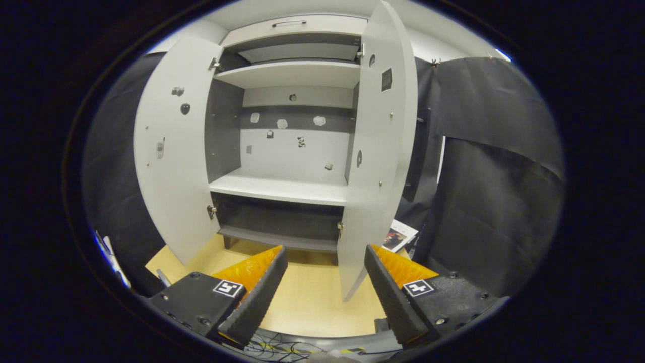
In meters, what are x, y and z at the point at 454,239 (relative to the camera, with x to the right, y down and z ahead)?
(0.737, 0.342, 0.626)

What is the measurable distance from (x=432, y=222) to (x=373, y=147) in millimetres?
962

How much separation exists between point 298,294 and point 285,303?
0.063m

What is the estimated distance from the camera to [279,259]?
0.408ft

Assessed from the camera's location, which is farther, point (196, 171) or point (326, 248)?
point (326, 248)

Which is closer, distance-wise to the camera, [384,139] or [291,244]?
[384,139]

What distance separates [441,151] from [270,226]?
3.709 feet

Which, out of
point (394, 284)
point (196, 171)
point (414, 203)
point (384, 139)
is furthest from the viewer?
point (414, 203)

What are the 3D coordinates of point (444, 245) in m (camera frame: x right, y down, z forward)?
(0.726, 0.405, 0.694)

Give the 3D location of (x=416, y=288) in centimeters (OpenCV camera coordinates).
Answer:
(5.3, 6.5, 6.0)

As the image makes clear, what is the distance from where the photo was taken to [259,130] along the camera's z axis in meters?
0.642

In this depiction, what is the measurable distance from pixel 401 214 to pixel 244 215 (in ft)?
3.294

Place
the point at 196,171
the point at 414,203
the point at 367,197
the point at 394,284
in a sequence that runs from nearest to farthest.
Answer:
the point at 394,284, the point at 367,197, the point at 196,171, the point at 414,203

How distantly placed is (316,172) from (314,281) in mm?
510

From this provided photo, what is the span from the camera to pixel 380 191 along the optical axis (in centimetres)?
20.6

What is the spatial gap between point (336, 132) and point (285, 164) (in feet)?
0.892

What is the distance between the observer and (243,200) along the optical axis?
2.348 ft

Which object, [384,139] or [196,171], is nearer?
[384,139]

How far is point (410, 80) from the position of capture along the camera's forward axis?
11.8 centimetres

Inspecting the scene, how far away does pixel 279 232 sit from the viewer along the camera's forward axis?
0.595 m

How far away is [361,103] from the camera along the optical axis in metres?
0.340

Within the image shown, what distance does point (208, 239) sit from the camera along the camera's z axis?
1.457 ft

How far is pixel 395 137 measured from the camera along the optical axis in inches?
6.41
